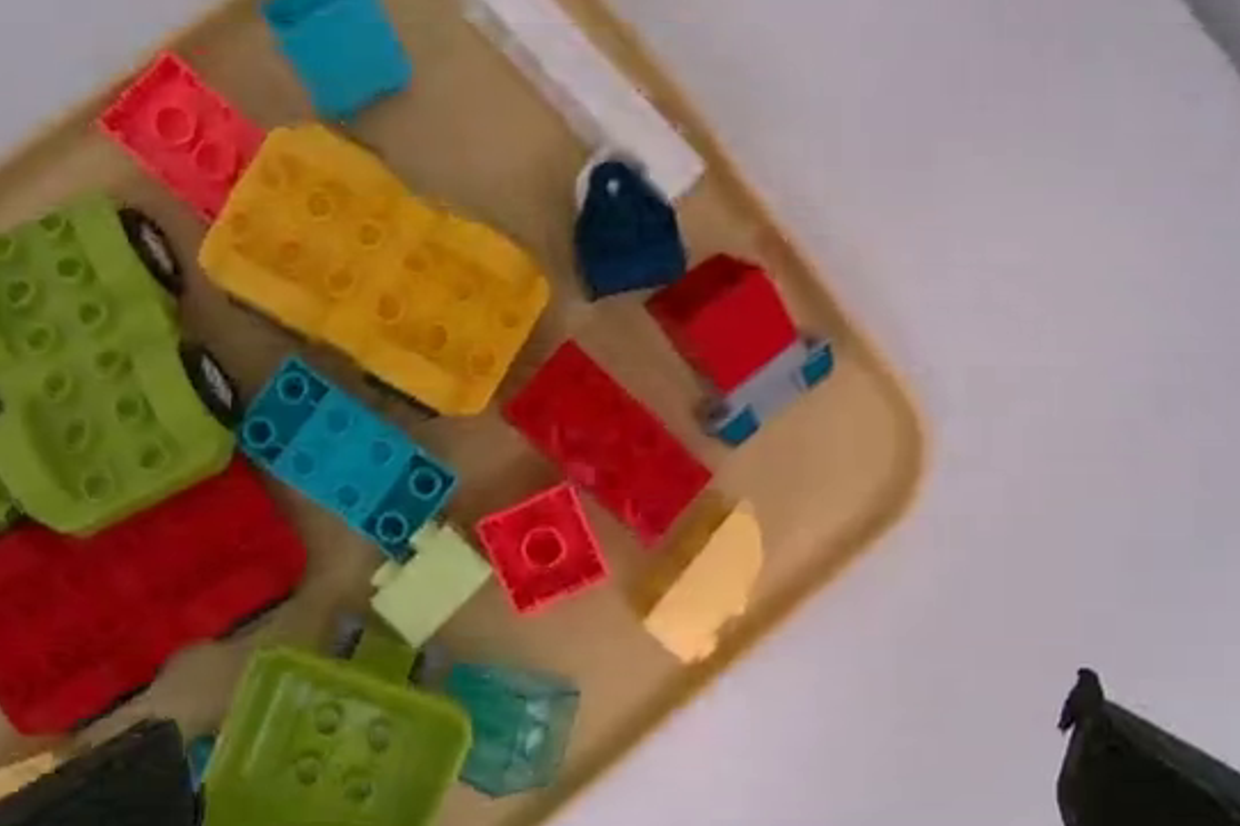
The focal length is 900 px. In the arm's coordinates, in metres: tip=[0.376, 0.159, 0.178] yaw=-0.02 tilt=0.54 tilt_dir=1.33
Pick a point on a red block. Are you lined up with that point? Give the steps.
Red block: at (586, 424)
Spot straight below the gripper: (550, 586)
Error right in the image ≈ 0.011 m
Error up in the image ≈ 0.050 m
Image right, in the arm's axes = (cos(yaw), sin(yaw)) = (cos(-0.02), sin(-0.02)) = (1.000, -0.020)
Image up, in the arm's axes = (-sin(yaw), cos(yaw)) = (0.020, 1.000)
Move = error right · image right + error up · image up = 0.011 · (1.000, -0.020) + 0.050 · (0.020, 1.000) = (0.012, 0.050) m
Goal = tip + move = (0.376, 0.159) + (0.012, 0.050) = (0.388, 0.209) m
Length of the move = √(0.012² + 0.050²) = 0.051 m
Lined up (within 0.02 m)? 0.051 ≥ 0.02, so no
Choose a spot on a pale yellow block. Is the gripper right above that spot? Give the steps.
Pale yellow block: at (692, 591)
Spot straight below the gripper: (550, 586)
Error right in the image ≈ 0.042 m
Error up in the image ≈ -0.001 m
Image right, in the arm's axes = (cos(yaw), sin(yaw)) = (cos(-0.02), sin(-0.02)) = (1.000, -0.020)
Image up, in the arm's axes = (-sin(yaw), cos(yaw)) = (0.020, 1.000)
Move = error right · image right + error up · image up = 0.042 · (1.000, -0.020) + (-0.001) · (0.020, 1.000) = (0.042, -0.002) m
Goal = tip + move = (0.376, 0.159) + (0.042, -0.002) = (0.418, 0.157) m
Length of the move = √(0.042² + (-0.002)²) = 0.042 m
Lined up (within 0.02 m)? 0.042 ≥ 0.02, so no
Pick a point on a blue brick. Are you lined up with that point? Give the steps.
Blue brick: at (332, 26)
Spot straight below the gripper: (550, 586)
Error right in the image ≈ -0.067 m
Error up in the image ≈ 0.171 m
Image right, in the arm's axes = (cos(yaw), sin(yaw)) = (cos(-0.02), sin(-0.02)) = (1.000, -0.020)
Image up, in the arm's axes = (-sin(yaw), cos(yaw)) = (0.020, 1.000)
Move = error right · image right + error up · image up = -0.067 · (1.000, -0.020) + 0.171 · (0.020, 1.000) = (-0.064, 0.172) m
Goal = tip + move = (0.376, 0.159) + (-0.064, 0.172) = (0.312, 0.331) m
Length of the move = √((-0.064)² + 0.172²) = 0.184 m
Lined up (within 0.02 m)? 0.184 ≥ 0.02, so no
